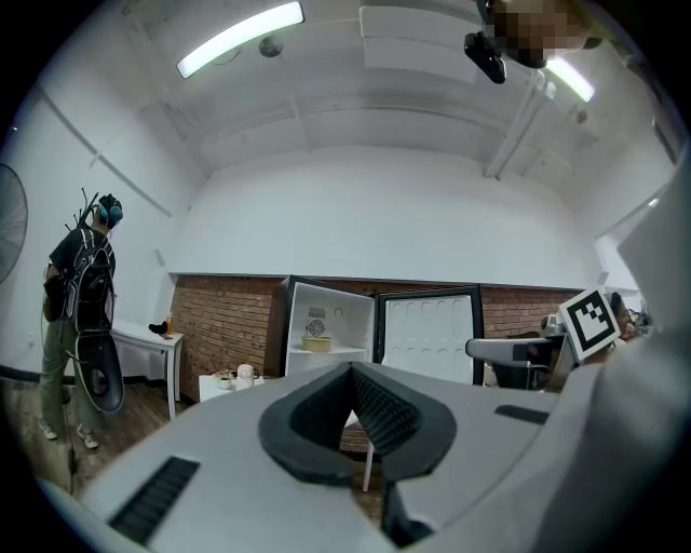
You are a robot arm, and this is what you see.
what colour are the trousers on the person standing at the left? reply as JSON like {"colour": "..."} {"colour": "green"}
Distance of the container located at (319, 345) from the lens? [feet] The container located at (319, 345) sits 1.8 feet from the camera.
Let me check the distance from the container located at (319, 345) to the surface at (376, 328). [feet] The distance of the container located at (319, 345) from the surface at (376, 328) is about 0.9 feet.
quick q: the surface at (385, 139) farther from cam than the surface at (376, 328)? Yes
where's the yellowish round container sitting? on a shelf inside the open fridge
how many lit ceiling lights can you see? two
